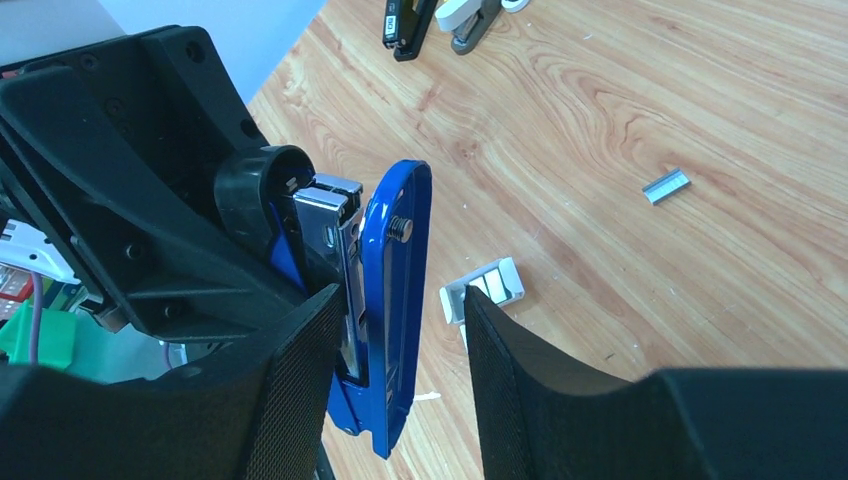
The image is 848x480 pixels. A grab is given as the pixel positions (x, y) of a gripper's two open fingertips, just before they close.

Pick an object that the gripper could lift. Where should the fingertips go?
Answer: [[486, 240], [526, 330]]

